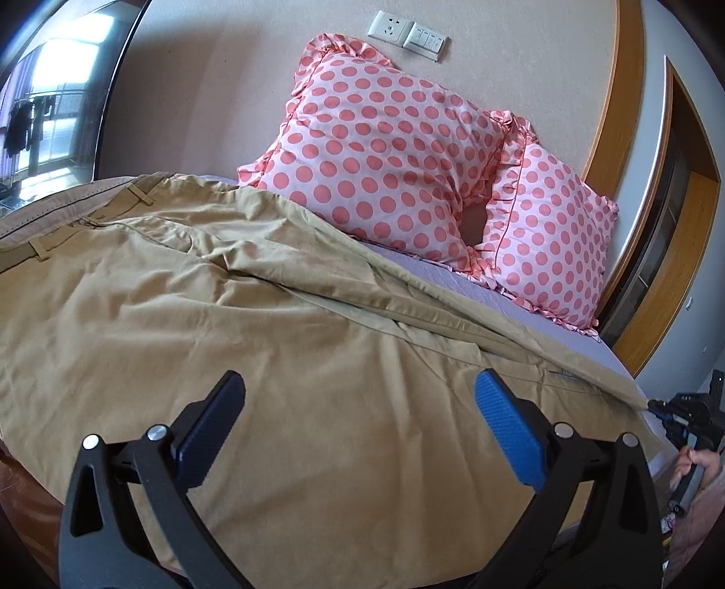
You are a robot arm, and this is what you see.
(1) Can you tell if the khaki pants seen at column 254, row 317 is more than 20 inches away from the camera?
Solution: no
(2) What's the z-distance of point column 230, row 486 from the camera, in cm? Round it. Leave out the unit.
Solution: 9
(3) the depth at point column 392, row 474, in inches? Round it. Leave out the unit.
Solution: 5
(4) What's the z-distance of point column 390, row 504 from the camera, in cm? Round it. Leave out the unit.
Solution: 11
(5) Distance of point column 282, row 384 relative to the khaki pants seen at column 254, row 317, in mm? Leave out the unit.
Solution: 56
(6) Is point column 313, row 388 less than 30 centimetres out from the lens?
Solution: yes
